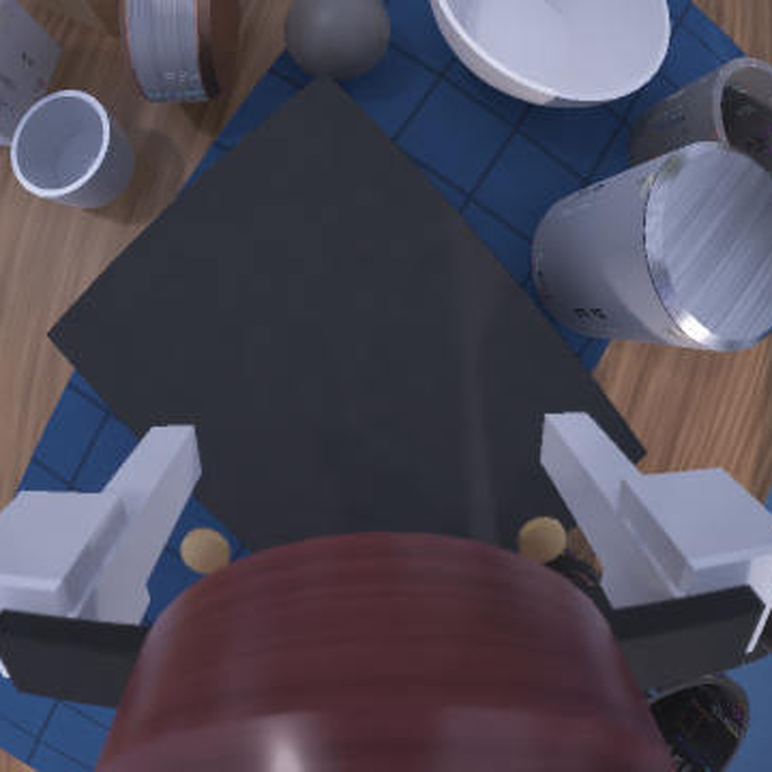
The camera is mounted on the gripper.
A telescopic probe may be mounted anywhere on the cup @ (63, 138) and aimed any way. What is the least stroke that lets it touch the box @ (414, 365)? 42 mm
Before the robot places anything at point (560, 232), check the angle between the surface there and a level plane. 90 deg
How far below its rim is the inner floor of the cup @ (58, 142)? 41 mm
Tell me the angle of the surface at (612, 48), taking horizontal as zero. 59 deg
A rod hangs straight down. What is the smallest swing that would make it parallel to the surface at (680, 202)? 90 deg
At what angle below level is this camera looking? 80 deg
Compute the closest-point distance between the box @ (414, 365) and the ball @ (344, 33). 18 mm
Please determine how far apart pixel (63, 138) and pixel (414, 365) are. 198 mm
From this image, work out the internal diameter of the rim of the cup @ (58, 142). 42 mm
